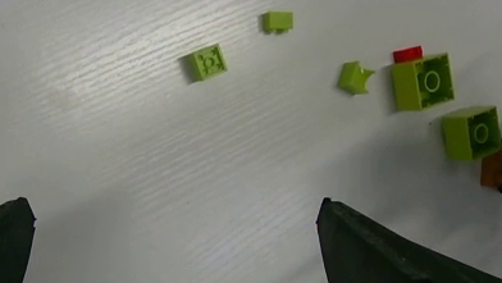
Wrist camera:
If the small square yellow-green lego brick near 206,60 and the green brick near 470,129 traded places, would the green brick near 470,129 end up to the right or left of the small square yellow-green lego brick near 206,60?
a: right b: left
b
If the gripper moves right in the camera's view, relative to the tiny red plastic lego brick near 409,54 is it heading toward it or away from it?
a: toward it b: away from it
a
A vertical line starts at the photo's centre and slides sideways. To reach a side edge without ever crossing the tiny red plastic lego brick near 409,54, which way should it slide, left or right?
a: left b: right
a
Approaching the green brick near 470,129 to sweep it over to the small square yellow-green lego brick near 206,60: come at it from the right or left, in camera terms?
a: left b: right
b
